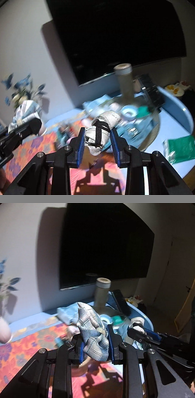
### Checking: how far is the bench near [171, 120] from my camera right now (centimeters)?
I'd estimate 28.8 centimeters.

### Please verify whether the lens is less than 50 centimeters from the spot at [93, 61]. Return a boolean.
true

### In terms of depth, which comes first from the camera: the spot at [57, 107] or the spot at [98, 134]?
The spot at [98, 134], by the look of it.

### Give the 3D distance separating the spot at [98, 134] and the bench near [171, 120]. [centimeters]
The distance is about 36.6 centimeters.

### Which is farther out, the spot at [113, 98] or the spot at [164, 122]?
The spot at [113, 98] lies farther out.

